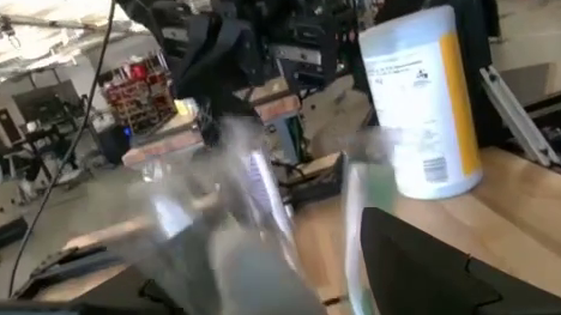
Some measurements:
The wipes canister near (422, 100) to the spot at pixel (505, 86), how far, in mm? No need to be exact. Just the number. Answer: 164
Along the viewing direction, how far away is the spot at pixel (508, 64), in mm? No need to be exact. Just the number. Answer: 3746
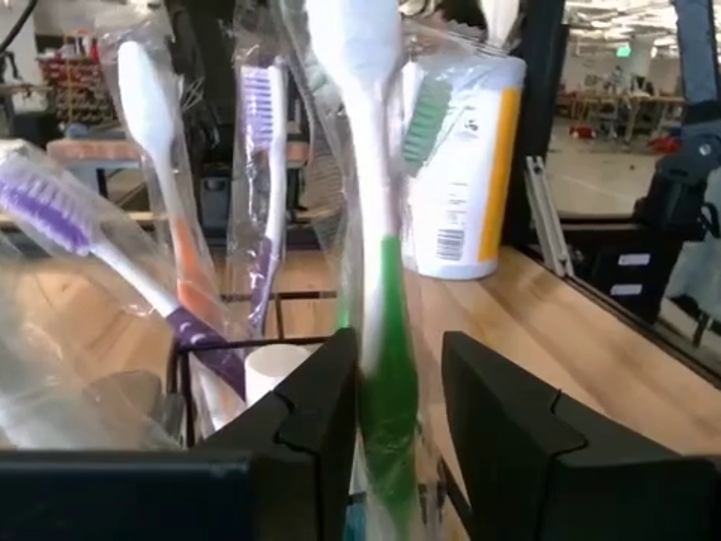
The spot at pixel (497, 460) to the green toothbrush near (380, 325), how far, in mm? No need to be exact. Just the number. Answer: 36
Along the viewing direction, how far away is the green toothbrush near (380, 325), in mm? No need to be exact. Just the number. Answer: 101
